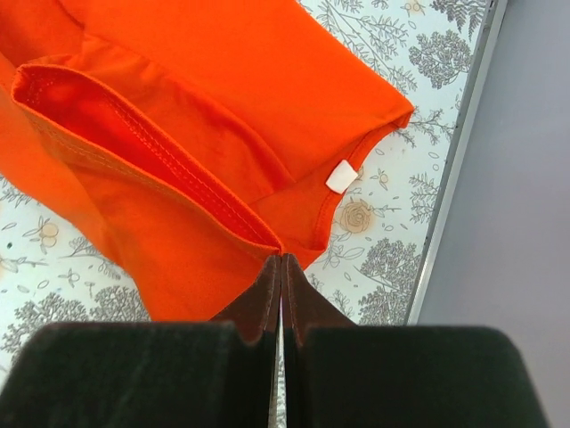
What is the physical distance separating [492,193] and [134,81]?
0.315 m

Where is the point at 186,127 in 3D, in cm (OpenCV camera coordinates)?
(-7.2, -6.7, 25.6)

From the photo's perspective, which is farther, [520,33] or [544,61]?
[520,33]

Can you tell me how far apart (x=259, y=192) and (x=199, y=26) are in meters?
0.132

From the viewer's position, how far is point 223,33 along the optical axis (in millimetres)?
265

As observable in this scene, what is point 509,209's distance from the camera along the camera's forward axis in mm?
297

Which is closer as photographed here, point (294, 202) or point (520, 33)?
point (294, 202)

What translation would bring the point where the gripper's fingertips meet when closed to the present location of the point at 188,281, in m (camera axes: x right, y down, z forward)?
(-0.056, 0.018, 0.058)

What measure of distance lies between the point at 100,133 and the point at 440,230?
0.292m

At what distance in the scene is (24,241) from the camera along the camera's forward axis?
0.237 m

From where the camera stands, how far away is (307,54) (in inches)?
11.11

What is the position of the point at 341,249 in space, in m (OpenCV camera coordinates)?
(0.048, 0.026, 0.298)

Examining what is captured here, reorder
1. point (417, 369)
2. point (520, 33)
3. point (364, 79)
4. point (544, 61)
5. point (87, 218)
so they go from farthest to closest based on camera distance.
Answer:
point (520, 33)
point (544, 61)
point (364, 79)
point (87, 218)
point (417, 369)

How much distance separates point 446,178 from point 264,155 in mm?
180

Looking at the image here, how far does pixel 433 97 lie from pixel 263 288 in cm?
29.4

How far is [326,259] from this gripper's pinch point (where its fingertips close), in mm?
150

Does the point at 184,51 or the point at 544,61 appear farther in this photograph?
the point at 544,61

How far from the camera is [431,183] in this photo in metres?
0.321

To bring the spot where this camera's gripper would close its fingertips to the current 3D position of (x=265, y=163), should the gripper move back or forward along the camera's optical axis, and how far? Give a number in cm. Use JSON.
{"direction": "forward", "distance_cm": 11.9}

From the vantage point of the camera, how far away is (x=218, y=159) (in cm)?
26.2

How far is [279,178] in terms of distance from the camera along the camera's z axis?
272 millimetres

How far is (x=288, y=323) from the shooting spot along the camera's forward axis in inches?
3.12

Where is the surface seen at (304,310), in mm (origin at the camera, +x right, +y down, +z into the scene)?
(5, 23, 86)

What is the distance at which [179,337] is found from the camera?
0.108 ft

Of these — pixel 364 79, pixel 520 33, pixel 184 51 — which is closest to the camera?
pixel 184 51

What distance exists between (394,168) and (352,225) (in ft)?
0.213

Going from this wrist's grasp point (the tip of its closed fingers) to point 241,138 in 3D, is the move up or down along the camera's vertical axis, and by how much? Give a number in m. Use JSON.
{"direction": "up", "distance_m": 0.079}
